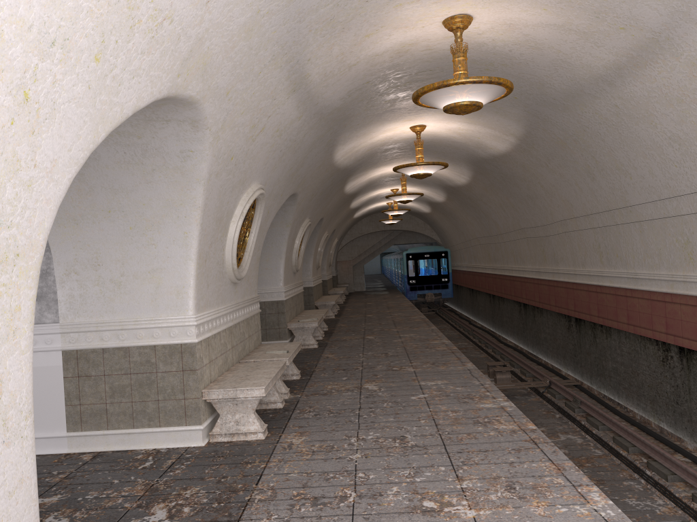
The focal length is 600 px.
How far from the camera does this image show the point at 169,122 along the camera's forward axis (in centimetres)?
466

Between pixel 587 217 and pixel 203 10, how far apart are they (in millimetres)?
8345

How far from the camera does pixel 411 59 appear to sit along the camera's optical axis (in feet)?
23.2

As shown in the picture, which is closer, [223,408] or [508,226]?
[223,408]

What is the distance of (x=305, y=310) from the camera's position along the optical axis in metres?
14.7

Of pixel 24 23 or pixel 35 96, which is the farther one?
pixel 35 96

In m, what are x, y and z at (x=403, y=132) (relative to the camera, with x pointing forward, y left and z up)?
(11.28, -1.02, 2.41)

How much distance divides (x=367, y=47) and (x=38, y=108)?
4180 millimetres

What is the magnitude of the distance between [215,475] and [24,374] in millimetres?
2324

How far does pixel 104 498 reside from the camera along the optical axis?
4.48m

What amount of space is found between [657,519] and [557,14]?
5.10 m

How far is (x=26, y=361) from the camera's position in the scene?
9.52 ft

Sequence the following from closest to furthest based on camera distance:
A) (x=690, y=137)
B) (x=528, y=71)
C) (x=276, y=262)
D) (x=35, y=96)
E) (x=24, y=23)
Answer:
1. (x=24, y=23)
2. (x=35, y=96)
3. (x=690, y=137)
4. (x=528, y=71)
5. (x=276, y=262)

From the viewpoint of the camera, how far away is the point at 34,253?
115 inches

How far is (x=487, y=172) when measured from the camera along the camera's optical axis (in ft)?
44.8

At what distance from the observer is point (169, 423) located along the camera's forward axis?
5.69m

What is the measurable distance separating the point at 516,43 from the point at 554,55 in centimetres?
46

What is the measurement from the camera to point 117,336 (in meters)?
5.70

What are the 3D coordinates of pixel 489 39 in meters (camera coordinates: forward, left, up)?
(6.64, -1.55, 2.44)

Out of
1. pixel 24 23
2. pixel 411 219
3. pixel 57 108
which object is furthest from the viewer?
pixel 411 219

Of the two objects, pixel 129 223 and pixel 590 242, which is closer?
pixel 129 223

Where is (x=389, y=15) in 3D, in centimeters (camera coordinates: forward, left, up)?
(560, -38, 228)

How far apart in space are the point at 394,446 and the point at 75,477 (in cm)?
268
